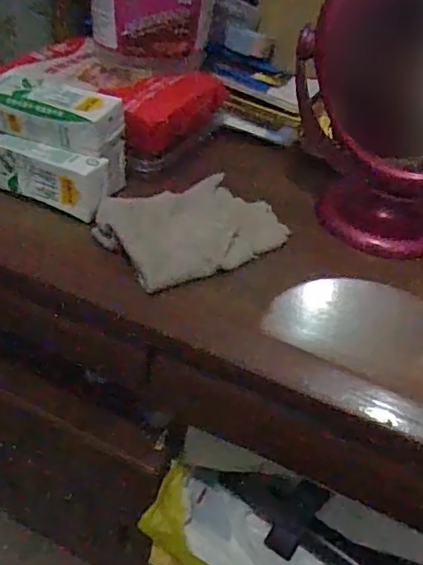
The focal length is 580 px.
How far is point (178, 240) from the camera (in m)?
0.477
